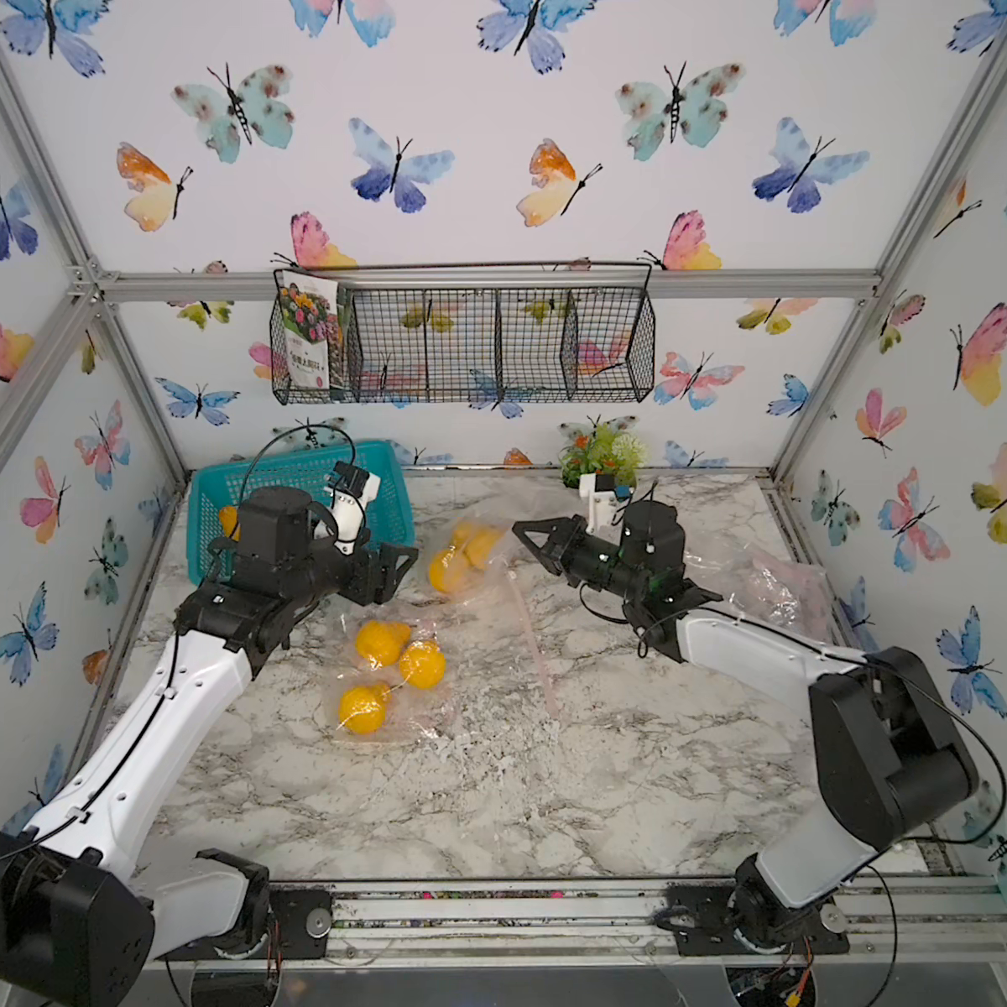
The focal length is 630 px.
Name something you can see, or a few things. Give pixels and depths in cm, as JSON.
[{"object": "seed packet in basket", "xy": [308, 319], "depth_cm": 90.8}]
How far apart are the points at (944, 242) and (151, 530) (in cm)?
134.7
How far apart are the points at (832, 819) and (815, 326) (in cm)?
81.4
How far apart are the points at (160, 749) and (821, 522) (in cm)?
113.6
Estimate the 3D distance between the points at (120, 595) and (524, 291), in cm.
83.3
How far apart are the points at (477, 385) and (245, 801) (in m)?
0.753
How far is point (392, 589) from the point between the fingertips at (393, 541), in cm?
9.0
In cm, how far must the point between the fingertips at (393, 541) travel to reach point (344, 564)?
11.2
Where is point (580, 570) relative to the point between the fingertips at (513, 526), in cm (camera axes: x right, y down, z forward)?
7.5, 5.4, -7.7
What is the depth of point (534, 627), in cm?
101.0
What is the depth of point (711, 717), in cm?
92.2
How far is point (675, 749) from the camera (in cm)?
89.0
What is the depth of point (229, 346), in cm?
104.6
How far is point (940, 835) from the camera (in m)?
0.860
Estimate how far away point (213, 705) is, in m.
0.500
